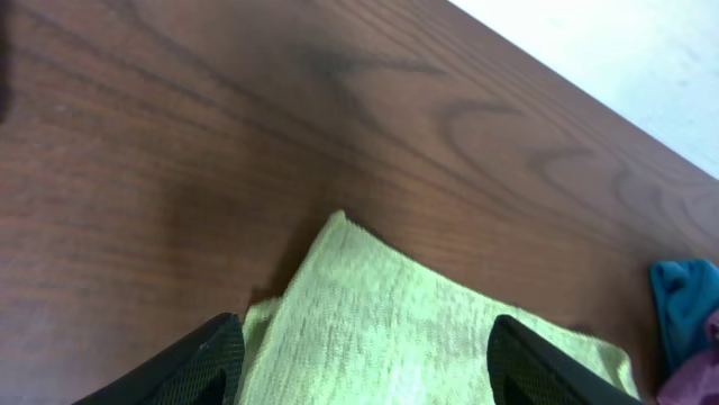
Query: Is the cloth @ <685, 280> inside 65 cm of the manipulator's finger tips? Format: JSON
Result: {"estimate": true}
